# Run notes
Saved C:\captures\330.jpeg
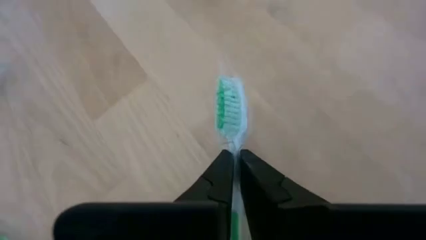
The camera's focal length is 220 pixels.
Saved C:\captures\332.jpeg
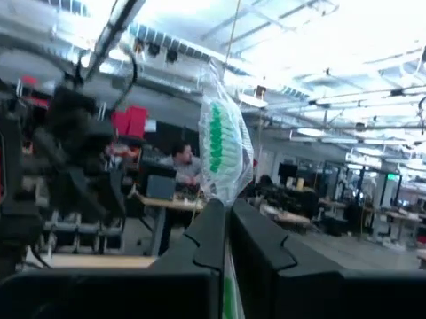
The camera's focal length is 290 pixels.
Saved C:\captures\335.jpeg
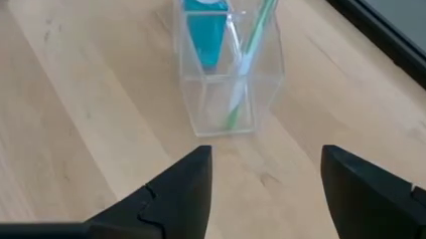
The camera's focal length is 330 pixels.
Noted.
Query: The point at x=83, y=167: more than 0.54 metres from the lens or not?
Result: no
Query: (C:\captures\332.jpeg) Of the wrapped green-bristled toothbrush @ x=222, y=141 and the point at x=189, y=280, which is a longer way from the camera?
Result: wrapped green-bristled toothbrush @ x=222, y=141
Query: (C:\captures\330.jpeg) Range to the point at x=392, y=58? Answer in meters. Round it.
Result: 0.13
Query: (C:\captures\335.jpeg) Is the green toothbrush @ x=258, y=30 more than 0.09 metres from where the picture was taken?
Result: yes
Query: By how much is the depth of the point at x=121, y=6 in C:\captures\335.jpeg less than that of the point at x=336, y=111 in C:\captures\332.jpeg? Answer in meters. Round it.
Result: 4.94
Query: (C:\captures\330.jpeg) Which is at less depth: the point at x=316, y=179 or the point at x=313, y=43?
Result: point at x=316, y=179
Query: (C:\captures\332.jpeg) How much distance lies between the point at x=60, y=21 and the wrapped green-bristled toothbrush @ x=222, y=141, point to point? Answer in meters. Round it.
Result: 4.53
